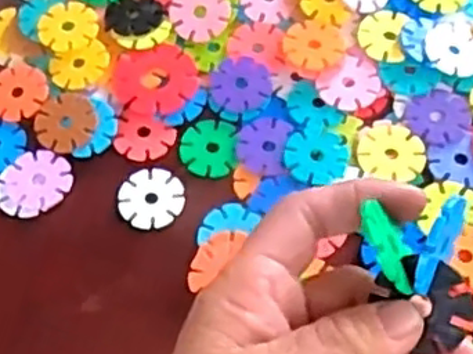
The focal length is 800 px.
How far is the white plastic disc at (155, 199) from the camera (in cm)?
38.8
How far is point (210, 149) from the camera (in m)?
0.401
